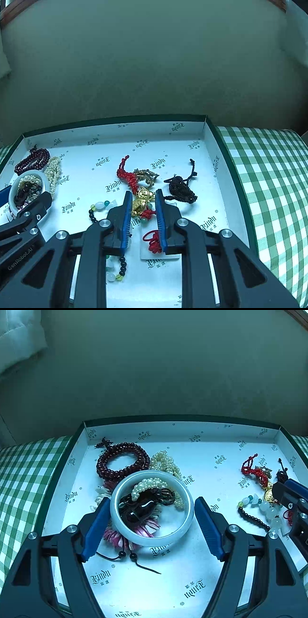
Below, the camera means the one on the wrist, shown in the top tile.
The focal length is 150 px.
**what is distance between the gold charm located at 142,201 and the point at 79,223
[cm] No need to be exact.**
Close to 7 centimetres.

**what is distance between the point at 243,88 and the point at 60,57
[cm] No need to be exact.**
Close to 49 centimetres.

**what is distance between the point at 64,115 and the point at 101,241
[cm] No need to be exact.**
Close to 42 centimetres.

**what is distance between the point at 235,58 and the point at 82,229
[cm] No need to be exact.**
Close to 44 centimetres.

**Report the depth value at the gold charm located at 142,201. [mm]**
It's 131 millimetres away.

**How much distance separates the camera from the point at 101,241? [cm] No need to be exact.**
About 6 centimetres from the camera.

